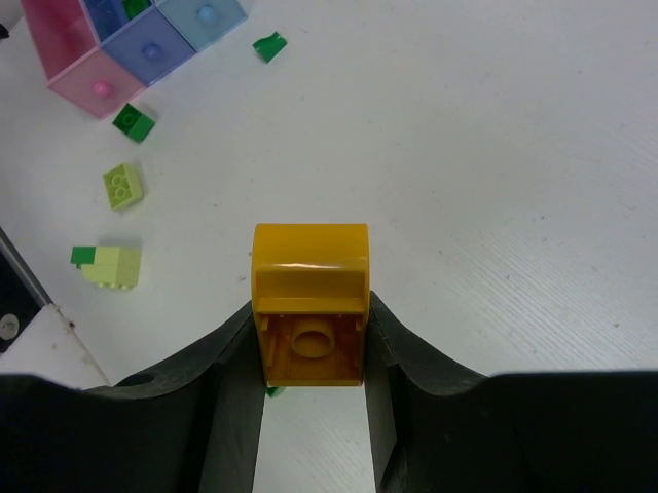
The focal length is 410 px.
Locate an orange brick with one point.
x=307, y=299
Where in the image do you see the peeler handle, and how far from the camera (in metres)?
I don't see the peeler handle anywhere in the frame.
